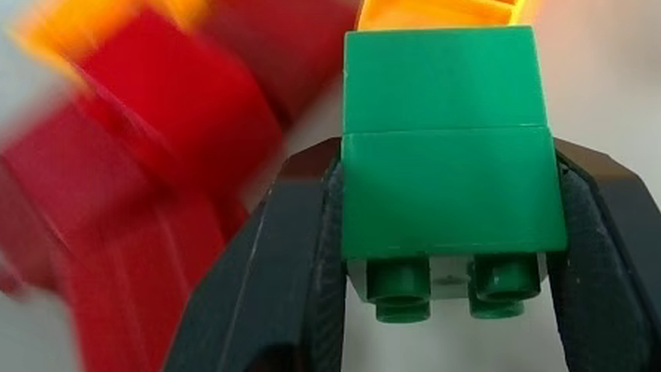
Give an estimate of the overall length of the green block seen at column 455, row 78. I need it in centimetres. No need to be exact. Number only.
3
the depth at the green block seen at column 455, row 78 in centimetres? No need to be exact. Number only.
9
